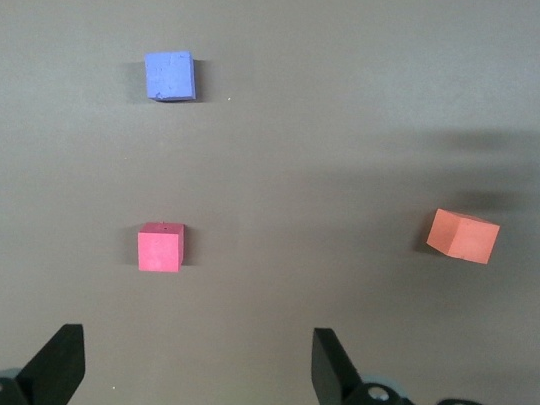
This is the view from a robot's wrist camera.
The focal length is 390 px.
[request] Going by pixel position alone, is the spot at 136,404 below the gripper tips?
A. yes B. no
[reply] A
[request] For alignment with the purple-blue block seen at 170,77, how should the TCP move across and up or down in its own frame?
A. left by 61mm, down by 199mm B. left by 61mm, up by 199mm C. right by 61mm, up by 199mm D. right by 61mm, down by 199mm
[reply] B
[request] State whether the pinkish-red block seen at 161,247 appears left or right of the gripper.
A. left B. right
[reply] A
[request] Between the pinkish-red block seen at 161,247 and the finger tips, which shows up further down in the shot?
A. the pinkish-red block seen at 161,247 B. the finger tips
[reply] B
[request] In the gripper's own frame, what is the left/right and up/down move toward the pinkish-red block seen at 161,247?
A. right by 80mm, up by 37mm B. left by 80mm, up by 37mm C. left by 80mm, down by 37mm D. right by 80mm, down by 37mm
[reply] C
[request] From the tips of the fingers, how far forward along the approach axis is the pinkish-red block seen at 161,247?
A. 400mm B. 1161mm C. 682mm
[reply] A
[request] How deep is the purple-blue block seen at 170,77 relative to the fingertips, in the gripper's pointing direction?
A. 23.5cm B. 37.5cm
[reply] B
